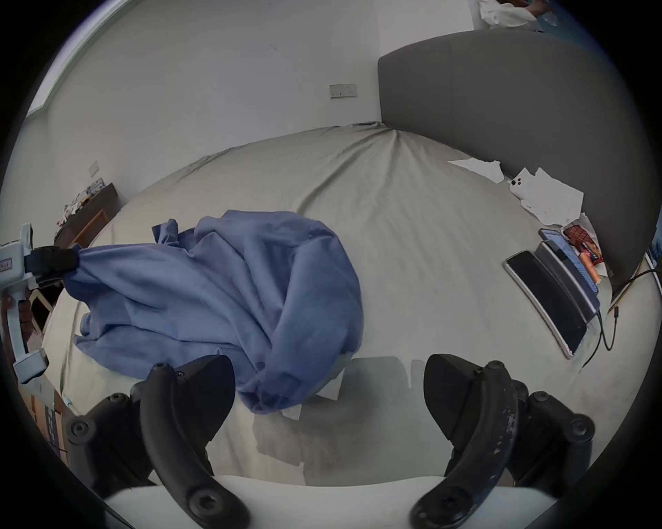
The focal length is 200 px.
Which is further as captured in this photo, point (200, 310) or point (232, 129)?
point (232, 129)

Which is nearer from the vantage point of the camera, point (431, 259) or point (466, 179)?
point (431, 259)

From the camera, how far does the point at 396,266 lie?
0.21m

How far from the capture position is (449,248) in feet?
0.72

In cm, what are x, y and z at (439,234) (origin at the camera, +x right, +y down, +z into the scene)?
(14.8, -4.2, 23.9)

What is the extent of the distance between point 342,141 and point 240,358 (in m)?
0.79

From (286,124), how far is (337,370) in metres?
1.38

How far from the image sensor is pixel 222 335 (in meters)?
0.18

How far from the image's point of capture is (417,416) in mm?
106

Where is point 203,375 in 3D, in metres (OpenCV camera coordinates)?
(-0.066, 0.057, 0.076)

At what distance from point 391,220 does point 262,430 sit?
0.29m

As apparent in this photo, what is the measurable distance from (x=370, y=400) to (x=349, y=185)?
1.159 feet

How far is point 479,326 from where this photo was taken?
145 millimetres

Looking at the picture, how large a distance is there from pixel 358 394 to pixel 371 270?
125 mm

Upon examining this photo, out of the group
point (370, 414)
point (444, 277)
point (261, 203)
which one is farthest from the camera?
point (261, 203)

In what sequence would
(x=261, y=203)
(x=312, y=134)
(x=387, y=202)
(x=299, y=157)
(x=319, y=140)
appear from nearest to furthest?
1. (x=387, y=202)
2. (x=261, y=203)
3. (x=299, y=157)
4. (x=319, y=140)
5. (x=312, y=134)

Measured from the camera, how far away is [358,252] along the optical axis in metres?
0.23

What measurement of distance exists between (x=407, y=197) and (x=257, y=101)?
1.24 meters

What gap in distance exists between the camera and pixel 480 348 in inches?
5.15

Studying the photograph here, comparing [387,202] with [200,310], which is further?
[387,202]

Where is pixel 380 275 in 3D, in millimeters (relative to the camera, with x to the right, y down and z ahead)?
(53, 11, 203)

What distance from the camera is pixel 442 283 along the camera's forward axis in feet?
0.61

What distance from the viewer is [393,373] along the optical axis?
133mm
